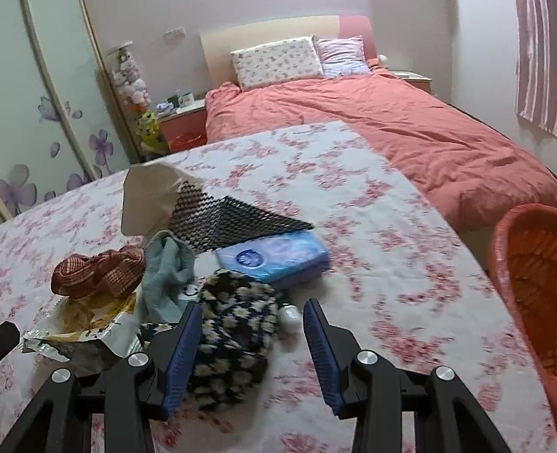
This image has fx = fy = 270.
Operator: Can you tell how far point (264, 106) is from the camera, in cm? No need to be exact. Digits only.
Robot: 146
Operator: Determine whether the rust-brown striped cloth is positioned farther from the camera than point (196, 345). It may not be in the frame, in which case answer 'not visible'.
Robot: yes
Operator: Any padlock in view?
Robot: no
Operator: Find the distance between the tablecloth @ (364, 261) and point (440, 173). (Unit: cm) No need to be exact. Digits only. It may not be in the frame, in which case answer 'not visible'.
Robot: 68
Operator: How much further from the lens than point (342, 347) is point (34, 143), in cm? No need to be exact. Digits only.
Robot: 84
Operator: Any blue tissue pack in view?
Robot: yes
